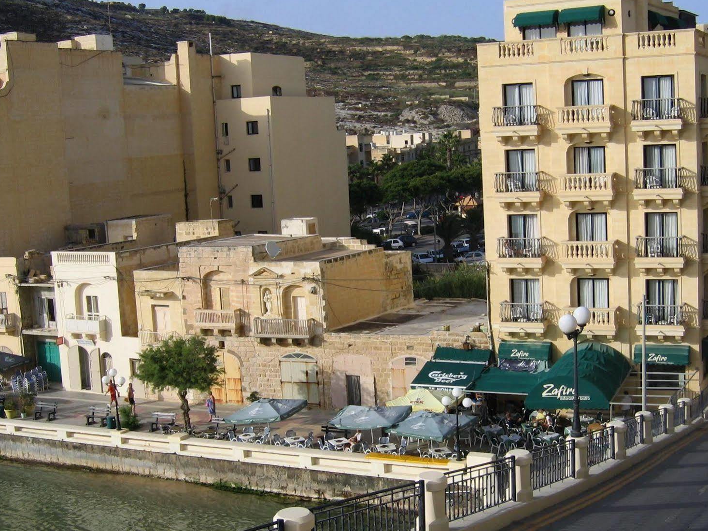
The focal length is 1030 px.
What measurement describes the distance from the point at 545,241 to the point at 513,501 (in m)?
17.1

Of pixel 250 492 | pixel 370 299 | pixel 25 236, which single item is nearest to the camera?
pixel 250 492

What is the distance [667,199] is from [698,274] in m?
2.55

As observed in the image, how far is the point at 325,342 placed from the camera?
36692 mm

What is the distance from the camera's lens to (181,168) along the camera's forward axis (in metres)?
57.6

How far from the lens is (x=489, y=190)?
112 ft

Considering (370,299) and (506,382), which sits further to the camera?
(370,299)

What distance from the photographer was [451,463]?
28.8 m

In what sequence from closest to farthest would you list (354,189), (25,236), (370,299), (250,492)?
(250,492) → (370,299) → (25,236) → (354,189)

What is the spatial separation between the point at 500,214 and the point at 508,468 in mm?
17360

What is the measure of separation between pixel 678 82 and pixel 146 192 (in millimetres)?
32165

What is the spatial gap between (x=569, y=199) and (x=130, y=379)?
1880 cm

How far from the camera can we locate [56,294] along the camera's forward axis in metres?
42.8

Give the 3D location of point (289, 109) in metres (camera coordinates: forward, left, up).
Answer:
(57.29, 3.60, 8.64)

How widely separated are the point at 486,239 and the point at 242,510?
1182 cm

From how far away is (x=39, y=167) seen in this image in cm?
4870

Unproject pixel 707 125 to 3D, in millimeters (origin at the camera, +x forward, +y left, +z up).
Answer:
(31885, -11012, 4368)

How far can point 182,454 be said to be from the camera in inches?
1321

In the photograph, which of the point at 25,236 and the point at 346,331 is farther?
the point at 25,236

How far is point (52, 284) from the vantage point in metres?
43.8

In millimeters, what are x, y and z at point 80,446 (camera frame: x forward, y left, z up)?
(35895, 9477, -6296)

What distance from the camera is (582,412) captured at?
3207 centimetres

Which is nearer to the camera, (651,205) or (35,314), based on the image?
(651,205)
